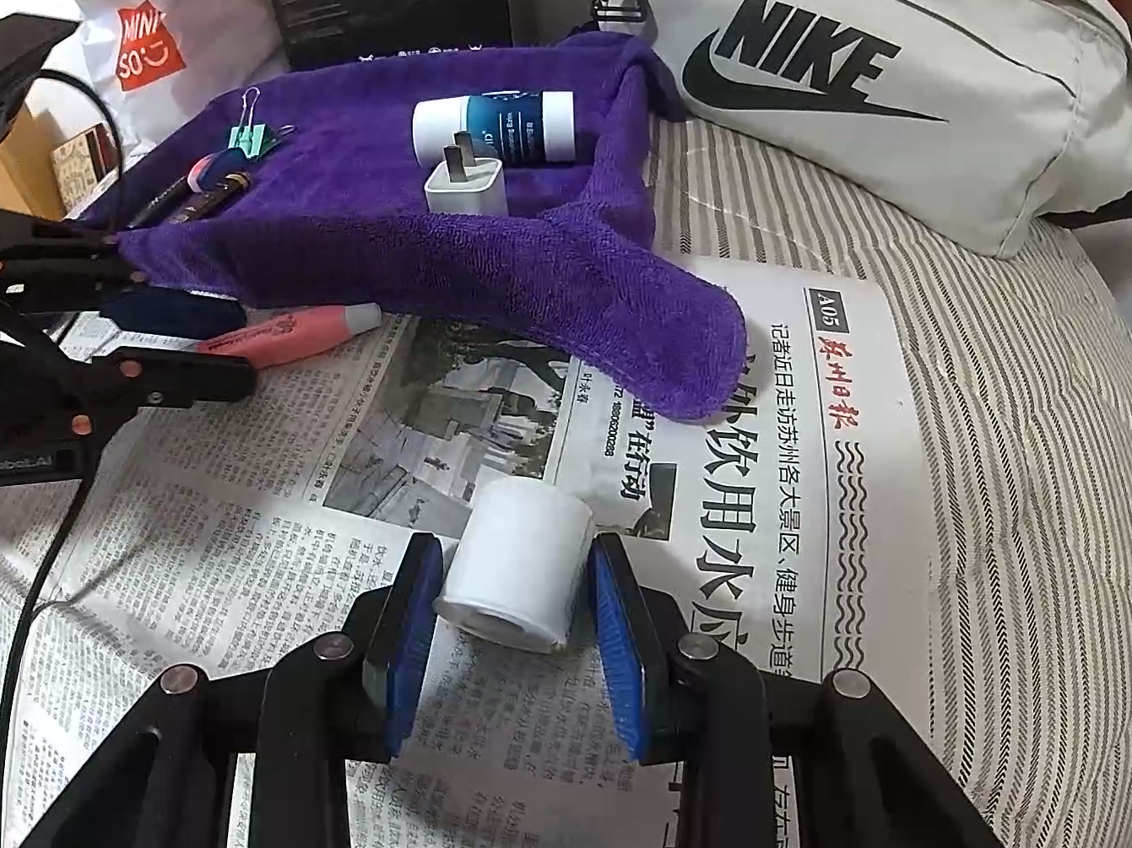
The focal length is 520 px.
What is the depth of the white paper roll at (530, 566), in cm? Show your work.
Real span ~ 2.6 cm
Edges: (460, 541), (578, 584)
Span in the image = sqrt((578 - 460)**2 + (584 - 541)**2) = 126 px
Depth = focal length * real span / span in the image = 520 * 2.6 / 126 = 10.7 cm
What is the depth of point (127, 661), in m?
0.111
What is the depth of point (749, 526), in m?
0.124
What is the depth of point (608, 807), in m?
0.085
